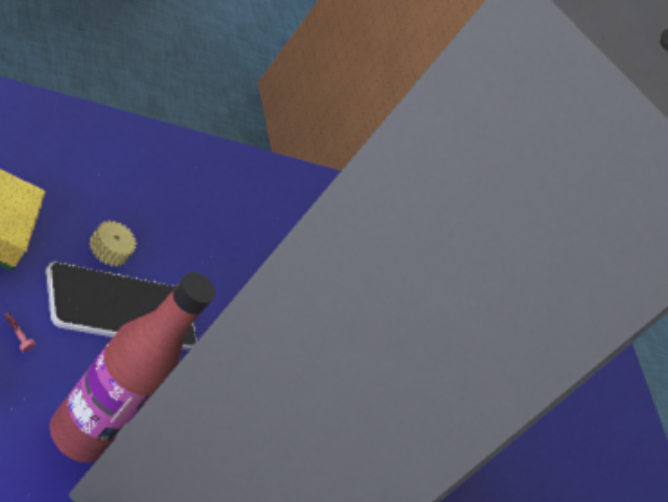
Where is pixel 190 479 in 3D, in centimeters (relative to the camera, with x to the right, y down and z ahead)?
(-11.5, 18.3, 116.0)

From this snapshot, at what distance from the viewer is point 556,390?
94.4 centimetres

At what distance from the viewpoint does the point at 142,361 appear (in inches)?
46.82

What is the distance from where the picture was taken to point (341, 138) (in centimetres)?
253.7

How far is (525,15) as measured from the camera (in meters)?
0.868

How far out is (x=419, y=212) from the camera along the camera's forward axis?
3.133ft

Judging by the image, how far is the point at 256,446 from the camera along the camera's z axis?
1.108 m

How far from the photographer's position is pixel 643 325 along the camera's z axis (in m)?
0.895

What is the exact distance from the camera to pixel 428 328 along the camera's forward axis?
983 millimetres

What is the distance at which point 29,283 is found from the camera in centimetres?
137.8
